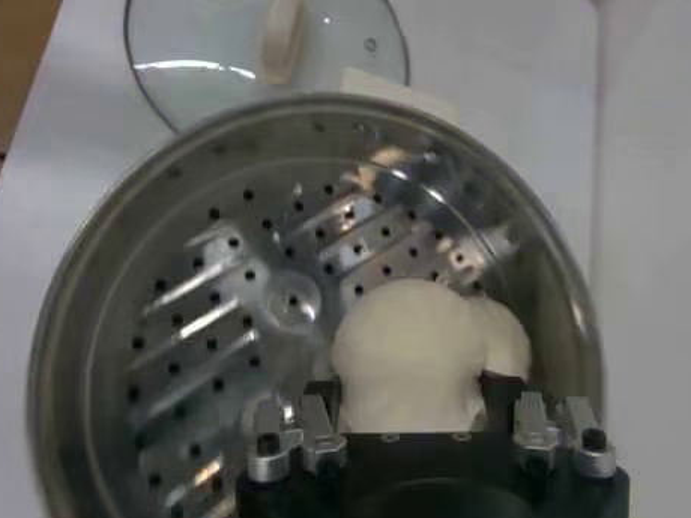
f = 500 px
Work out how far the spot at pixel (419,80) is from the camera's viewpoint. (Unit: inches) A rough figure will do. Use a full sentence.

The camera is separated from the spot at pixel (419,80) by 22 inches.

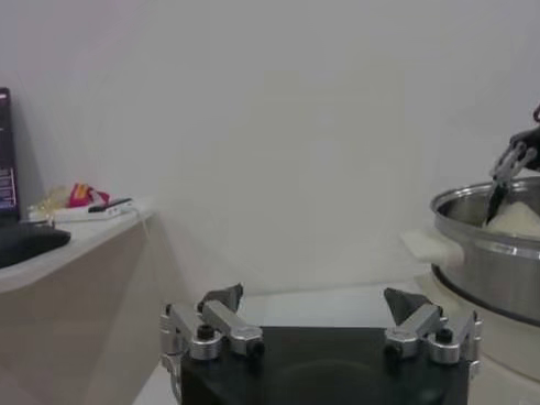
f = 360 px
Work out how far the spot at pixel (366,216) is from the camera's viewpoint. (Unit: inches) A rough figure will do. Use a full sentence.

The camera is separated from the spot at pixel (366,216) by 27 inches.

